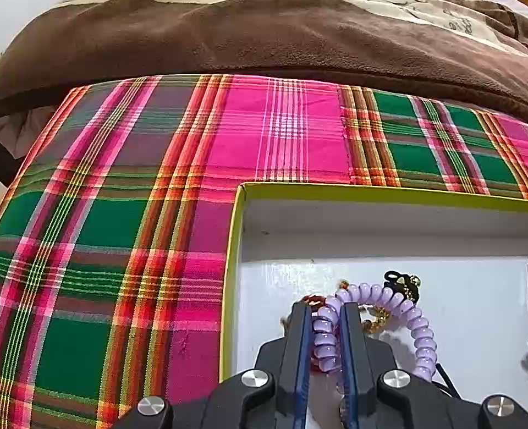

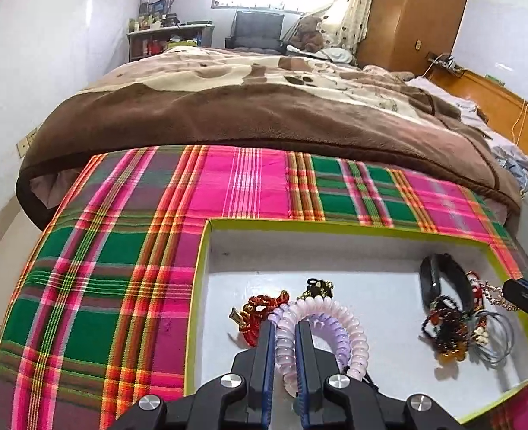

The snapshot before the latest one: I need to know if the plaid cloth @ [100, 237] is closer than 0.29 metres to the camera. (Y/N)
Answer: Y
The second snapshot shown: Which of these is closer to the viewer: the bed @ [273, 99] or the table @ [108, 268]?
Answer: the table
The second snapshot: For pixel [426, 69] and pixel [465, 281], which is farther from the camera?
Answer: pixel [426, 69]
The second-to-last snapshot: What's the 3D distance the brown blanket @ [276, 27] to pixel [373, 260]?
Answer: 0.533 metres
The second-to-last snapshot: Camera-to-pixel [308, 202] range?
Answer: 0.163 metres
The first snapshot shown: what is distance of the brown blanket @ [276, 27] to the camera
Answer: 0.553 metres
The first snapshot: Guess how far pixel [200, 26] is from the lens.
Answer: 0.527 metres
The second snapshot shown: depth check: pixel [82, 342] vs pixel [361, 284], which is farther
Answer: pixel [361, 284]
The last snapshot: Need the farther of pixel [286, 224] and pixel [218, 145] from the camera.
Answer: pixel [218, 145]
